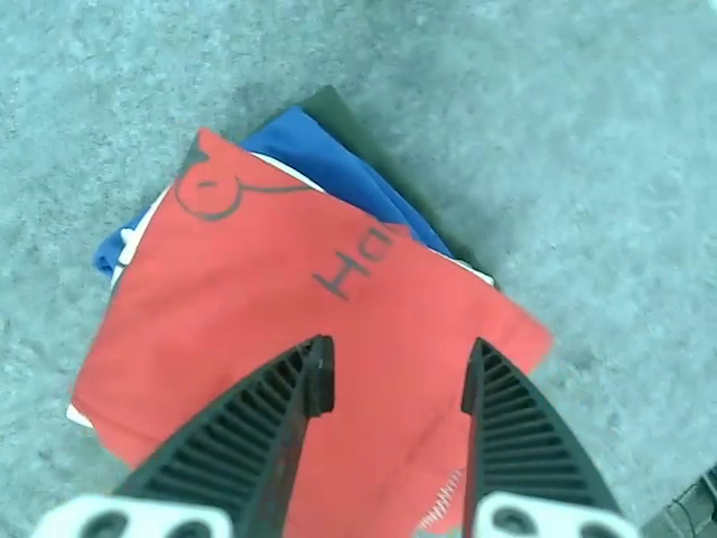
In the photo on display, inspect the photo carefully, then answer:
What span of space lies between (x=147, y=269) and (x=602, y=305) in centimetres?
24.9

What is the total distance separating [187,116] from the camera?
28.1 centimetres

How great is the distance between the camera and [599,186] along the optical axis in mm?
302

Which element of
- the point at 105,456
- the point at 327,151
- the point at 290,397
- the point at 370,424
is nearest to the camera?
the point at 290,397

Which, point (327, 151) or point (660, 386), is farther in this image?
point (660, 386)

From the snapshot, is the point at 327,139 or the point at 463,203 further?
the point at 463,203

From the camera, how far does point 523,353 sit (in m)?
0.207

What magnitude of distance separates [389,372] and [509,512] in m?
0.134

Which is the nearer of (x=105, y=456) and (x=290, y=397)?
(x=290, y=397)

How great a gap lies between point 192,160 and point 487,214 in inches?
6.58

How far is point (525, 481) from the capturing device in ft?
0.275

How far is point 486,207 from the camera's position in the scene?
29.6 cm

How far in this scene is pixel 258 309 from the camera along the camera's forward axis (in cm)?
20.5

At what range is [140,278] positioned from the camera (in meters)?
0.208

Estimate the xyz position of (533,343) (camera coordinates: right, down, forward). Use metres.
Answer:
(0.067, 0.030, 0.206)

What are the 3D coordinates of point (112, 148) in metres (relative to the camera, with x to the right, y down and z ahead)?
(-0.140, -0.066, 0.277)

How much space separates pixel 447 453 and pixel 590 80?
0.233 meters

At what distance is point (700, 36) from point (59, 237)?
15.40 inches

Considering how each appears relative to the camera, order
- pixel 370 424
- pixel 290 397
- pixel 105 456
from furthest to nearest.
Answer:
pixel 105 456 > pixel 370 424 > pixel 290 397

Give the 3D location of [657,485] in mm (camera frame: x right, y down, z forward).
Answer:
(172, 130, 303)

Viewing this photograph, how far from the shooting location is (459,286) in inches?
8.29

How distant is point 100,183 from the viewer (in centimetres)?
27.7

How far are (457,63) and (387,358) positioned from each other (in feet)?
0.601
